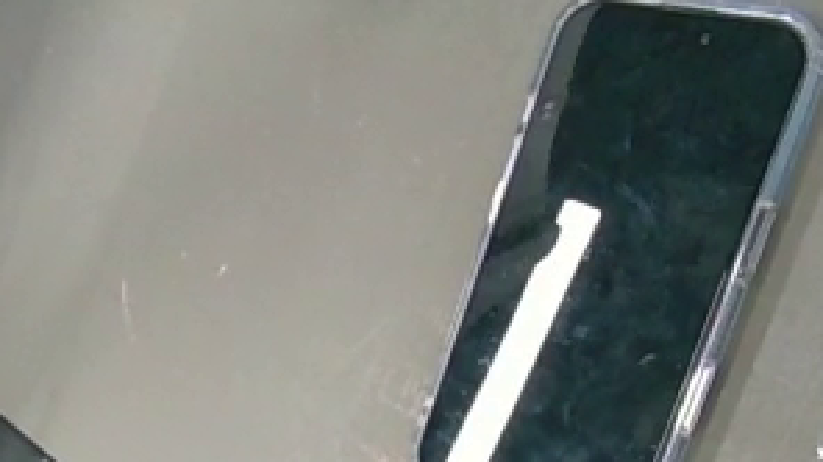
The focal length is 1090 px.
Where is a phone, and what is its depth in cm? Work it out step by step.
Position in the image: (646, 182)
Edge pixels: (494, 215), (740, 303)
Size in the image = √((740 − 494)² + (303 − 215)²) = 261 px
Real size ≈ 7.4 cm
Distance from the camera = focal length × real size ÷ size in the image = 1090 × 7.4 ÷ 261 = 30.9 cm
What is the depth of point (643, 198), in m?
0.288
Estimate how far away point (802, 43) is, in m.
0.267
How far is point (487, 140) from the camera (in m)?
0.331
